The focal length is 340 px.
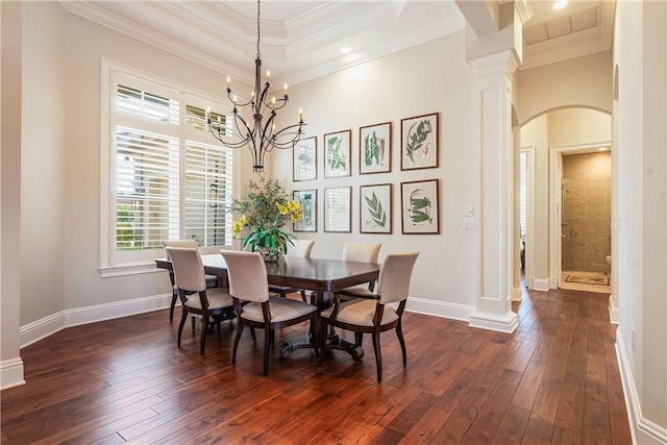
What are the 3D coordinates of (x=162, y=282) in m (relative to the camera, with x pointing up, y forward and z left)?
(-0.80, 4.52, 2.27)

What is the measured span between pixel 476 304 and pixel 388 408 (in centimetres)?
214

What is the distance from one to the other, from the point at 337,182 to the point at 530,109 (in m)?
2.89

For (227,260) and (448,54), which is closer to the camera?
(227,260)

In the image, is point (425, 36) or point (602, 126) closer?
point (425, 36)

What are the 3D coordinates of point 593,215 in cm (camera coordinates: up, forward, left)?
(17, 781, -595)

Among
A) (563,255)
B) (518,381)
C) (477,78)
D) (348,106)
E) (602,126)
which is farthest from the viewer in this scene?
(563,255)

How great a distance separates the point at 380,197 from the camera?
15.2 feet

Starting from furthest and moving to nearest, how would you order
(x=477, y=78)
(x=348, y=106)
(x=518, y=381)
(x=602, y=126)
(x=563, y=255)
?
(x=563, y=255)
(x=602, y=126)
(x=348, y=106)
(x=477, y=78)
(x=518, y=381)

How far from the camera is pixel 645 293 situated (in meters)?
1.69

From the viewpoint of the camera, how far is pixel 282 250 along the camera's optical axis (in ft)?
11.8

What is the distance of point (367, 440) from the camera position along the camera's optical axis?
5.82 feet

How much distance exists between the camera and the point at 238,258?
2521mm

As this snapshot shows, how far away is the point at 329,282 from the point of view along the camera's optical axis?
2.36m

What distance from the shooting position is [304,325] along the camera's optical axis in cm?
381

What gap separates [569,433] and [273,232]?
2606 millimetres

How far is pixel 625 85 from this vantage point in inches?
95.8

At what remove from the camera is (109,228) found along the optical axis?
3.97 metres

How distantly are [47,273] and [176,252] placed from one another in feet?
5.19

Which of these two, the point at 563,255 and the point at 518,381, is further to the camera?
the point at 563,255

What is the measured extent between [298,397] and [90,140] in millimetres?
3619

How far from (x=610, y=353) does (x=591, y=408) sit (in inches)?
45.3

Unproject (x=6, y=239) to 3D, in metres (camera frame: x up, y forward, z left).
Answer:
(-0.11, 2.32, 2.22)
